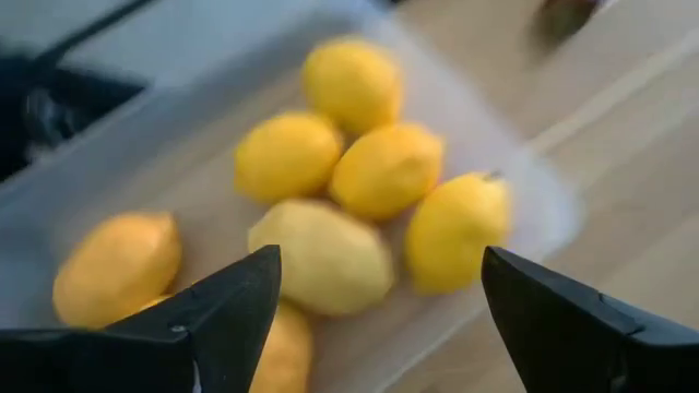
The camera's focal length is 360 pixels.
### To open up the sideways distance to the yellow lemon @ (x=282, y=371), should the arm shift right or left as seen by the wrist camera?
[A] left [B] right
B

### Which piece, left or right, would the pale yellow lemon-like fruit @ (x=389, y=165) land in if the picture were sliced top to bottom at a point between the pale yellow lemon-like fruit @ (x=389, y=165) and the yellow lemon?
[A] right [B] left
A

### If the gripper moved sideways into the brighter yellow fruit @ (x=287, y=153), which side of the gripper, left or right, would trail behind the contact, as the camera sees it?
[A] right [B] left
A

